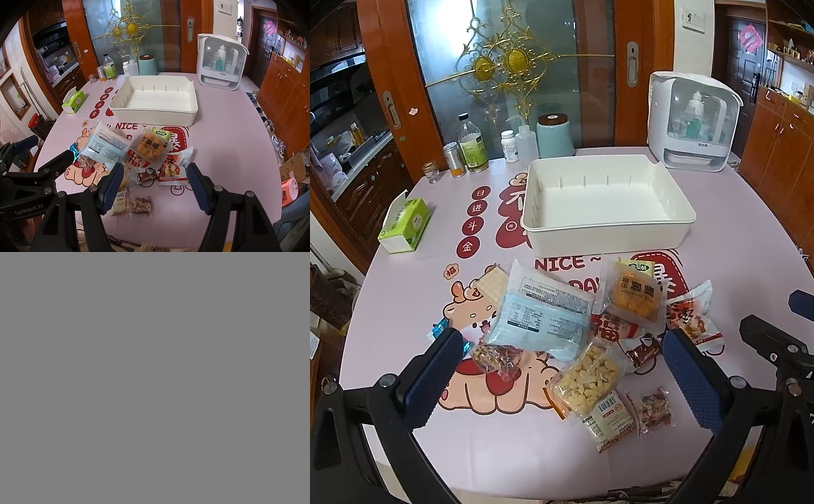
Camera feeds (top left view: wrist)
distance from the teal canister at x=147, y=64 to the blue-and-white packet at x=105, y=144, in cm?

51 cm.

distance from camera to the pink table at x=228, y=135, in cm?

39 cm.

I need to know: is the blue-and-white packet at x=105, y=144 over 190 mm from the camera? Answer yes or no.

Yes.

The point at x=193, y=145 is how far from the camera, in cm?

38 cm.

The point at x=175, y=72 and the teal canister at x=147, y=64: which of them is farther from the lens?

The point at x=175, y=72.

